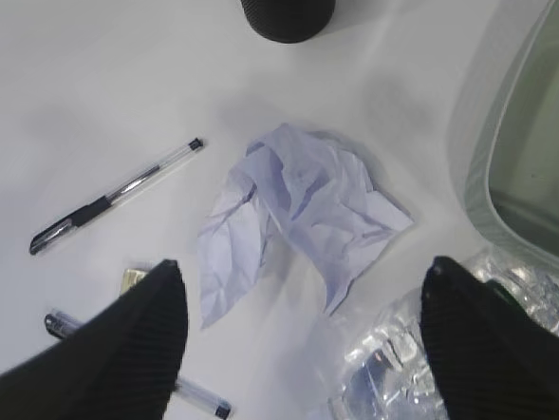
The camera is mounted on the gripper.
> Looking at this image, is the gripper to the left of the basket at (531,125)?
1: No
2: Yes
2
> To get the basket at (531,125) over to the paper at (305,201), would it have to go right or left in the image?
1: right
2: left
2
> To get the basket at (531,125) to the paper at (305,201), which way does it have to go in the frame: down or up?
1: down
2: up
1
